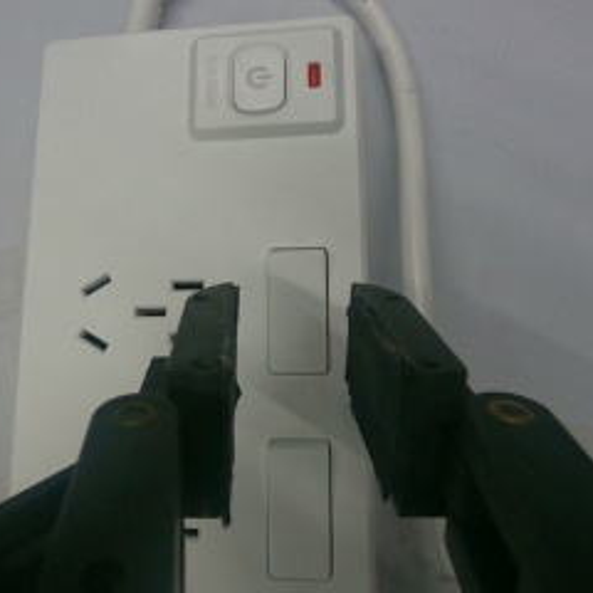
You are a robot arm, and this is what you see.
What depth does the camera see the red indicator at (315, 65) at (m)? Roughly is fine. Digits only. 0.13
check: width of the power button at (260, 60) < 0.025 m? yep
